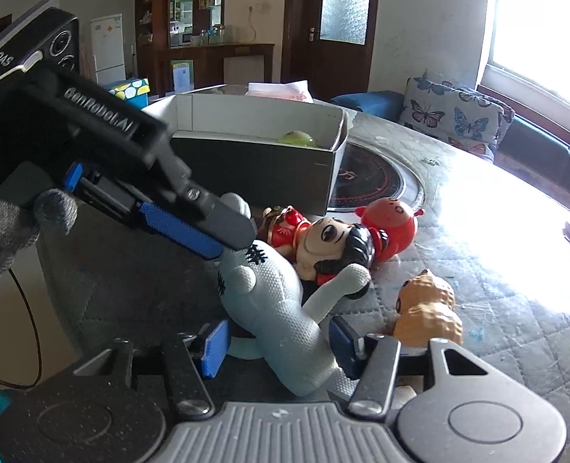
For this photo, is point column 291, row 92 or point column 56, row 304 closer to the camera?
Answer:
Closer: point column 56, row 304
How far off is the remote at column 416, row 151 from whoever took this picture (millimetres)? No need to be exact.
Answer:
No remote in view, so I can't say.
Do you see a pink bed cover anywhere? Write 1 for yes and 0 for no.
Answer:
0
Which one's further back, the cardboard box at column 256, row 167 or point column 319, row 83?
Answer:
That would be point column 319, row 83.
